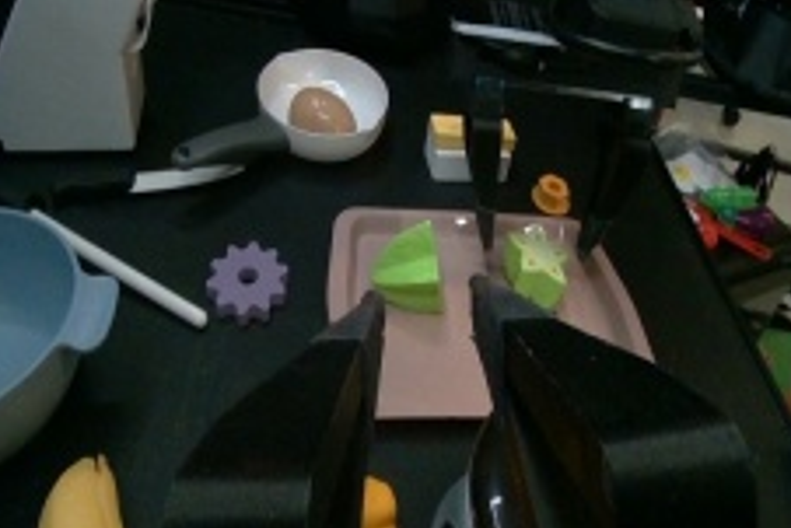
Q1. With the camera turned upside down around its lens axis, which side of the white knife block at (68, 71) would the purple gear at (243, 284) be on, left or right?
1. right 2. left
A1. 2. left

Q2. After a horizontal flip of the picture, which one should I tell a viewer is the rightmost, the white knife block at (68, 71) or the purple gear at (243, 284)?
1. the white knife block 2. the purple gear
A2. 1. the white knife block

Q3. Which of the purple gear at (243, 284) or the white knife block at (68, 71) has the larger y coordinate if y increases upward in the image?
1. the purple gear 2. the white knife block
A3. 2. the white knife block

